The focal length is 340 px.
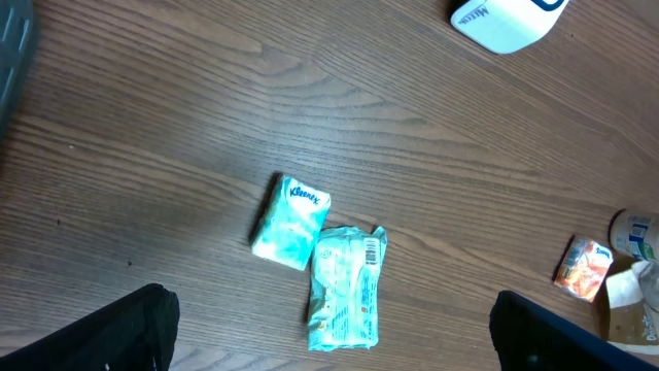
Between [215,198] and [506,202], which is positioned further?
[506,202]

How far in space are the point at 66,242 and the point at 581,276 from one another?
1.899 feet

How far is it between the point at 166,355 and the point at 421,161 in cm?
31.9

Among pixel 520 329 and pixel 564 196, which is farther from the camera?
pixel 564 196

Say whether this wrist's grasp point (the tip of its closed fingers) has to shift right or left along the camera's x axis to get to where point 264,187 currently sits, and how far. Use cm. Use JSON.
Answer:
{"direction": "left", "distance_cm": 6.1}

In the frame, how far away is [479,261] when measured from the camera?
0.411 m

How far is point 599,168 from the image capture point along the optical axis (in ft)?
1.536

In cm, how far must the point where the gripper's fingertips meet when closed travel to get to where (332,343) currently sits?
25.0

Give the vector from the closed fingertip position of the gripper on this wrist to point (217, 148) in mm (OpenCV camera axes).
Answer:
(-99, -66, 203)

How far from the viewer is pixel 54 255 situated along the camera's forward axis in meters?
0.266

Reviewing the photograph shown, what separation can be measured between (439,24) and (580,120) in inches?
9.85

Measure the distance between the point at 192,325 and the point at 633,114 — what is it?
0.637 m

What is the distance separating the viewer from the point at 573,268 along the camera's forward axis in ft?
1.450

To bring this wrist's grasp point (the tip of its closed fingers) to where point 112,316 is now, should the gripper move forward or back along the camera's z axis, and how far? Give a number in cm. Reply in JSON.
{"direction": "back", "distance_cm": 2.3}

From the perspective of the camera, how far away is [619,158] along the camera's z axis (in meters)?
0.479

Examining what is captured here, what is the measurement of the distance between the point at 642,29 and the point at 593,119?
0.151 m

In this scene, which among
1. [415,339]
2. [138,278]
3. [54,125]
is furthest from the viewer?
[415,339]

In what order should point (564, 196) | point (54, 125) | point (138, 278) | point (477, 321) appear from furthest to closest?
1. point (564, 196)
2. point (477, 321)
3. point (138, 278)
4. point (54, 125)

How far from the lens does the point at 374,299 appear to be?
329mm

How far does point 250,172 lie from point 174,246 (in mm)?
93

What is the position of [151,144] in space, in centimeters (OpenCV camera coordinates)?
(-15.0, -3.4, 28.0)

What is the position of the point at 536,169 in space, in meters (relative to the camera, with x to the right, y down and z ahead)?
(0.266, -0.020, 0.428)

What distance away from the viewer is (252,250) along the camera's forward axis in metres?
0.292

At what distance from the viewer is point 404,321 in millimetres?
383

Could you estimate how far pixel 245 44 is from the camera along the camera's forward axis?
297mm

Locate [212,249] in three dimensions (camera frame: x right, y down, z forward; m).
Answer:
(-0.108, 0.059, 0.306)
